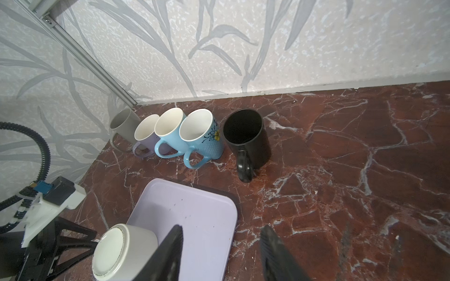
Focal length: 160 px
Q1. If the gripper moves left in the camera's view, relative to the black mug is it heading away from it or toward it?
A1. Away from it.

Q2. To approach the black mug from its side facing away from the gripper, should you come in from the left or right, in the camera's view?
A2. Right.

